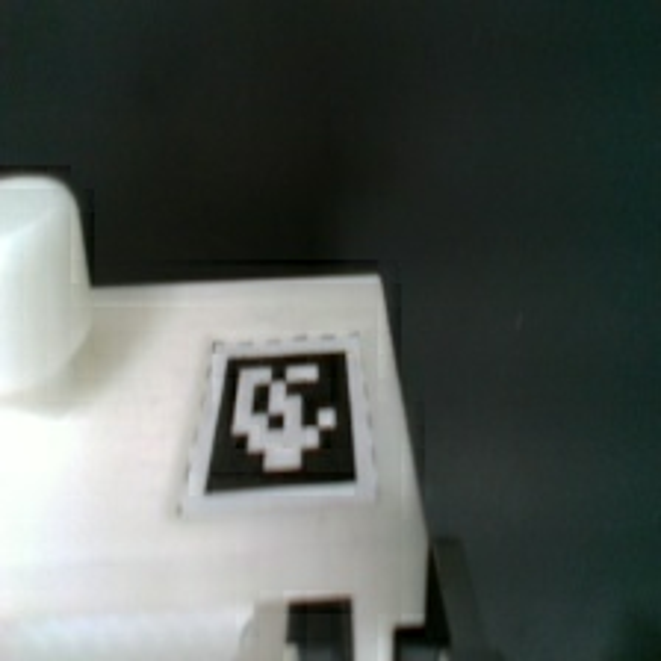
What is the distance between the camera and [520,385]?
127mm

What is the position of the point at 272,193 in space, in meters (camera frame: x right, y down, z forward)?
(-0.014, -0.017, 0.107)

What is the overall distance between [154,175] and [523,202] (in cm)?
8.6

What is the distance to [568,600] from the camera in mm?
151

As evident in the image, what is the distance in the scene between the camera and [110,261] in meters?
0.108

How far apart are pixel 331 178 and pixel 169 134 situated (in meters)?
0.036

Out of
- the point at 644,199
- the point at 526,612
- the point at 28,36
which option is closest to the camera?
the point at 28,36

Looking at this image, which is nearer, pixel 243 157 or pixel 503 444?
pixel 243 157

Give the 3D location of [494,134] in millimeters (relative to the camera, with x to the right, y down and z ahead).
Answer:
(37, -25, 108)

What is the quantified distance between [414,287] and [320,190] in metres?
0.028

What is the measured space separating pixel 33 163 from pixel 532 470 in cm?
13.4

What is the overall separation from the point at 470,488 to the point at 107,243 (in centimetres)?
10.3

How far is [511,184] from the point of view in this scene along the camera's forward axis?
11.2 cm

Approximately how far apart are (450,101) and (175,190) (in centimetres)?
6.3

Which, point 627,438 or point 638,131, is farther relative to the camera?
point 627,438

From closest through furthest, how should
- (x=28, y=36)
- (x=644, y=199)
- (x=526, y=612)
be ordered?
(x=28, y=36) → (x=644, y=199) → (x=526, y=612)

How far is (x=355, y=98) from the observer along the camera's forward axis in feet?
0.339

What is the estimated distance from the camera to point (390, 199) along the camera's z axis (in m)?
0.110

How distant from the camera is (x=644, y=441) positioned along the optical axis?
0.136 meters

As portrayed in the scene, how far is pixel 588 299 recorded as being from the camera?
12.2 centimetres

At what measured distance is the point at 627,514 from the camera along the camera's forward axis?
0.143 m

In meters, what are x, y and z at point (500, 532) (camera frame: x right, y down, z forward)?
(0.050, 0.035, 0.141)

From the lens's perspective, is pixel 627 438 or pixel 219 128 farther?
pixel 627 438
